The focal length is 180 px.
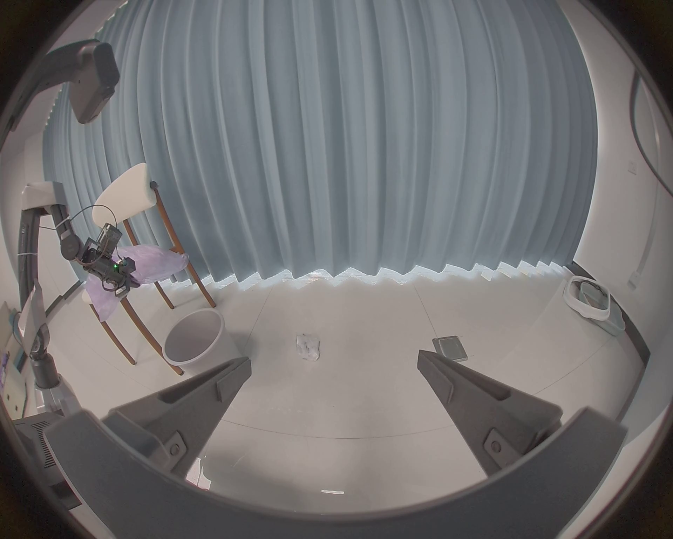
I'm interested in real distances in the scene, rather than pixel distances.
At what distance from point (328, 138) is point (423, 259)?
814mm

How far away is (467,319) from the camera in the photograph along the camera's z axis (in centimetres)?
72.6

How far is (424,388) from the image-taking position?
50.2cm

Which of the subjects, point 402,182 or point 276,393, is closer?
point 276,393

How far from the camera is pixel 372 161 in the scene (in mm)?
711

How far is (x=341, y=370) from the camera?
0.595m

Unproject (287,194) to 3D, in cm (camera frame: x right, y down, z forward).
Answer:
(-23.4, -35.7, 80.5)

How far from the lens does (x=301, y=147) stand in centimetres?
70.4

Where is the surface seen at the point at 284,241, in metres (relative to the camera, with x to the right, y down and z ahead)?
(-0.286, -0.157, 0.954)

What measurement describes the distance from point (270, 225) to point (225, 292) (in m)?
0.529

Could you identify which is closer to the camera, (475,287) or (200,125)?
(200,125)

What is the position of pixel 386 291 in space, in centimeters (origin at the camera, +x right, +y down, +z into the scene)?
(26.3, 11.0, 95.5)

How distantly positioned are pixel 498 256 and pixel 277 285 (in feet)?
4.737

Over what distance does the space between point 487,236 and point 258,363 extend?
137.5cm

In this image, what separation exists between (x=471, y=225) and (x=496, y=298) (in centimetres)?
43.7

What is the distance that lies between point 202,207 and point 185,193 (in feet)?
0.424

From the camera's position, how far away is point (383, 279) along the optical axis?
1052 millimetres

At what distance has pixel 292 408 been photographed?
1.569 ft

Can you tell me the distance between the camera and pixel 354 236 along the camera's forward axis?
0.951m

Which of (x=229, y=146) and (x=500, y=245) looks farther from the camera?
(x=500, y=245)

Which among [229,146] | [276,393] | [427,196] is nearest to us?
[276,393]

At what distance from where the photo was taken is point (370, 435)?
399mm

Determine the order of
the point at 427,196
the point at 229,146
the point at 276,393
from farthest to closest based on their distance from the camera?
the point at 427,196 > the point at 229,146 > the point at 276,393
